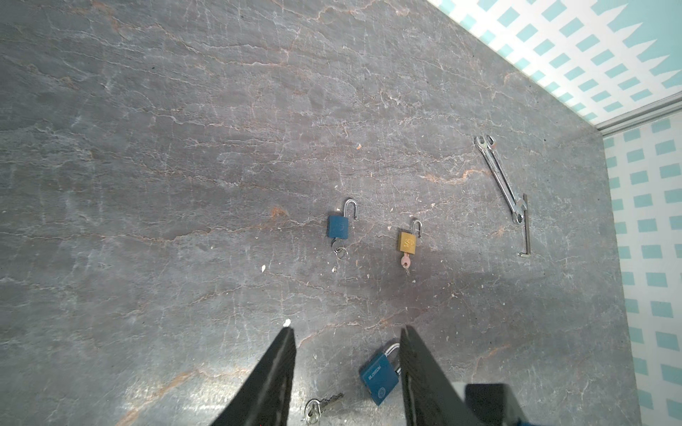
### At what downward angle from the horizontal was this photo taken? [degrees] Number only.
65

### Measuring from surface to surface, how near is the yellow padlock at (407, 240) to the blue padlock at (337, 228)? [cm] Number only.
6.8

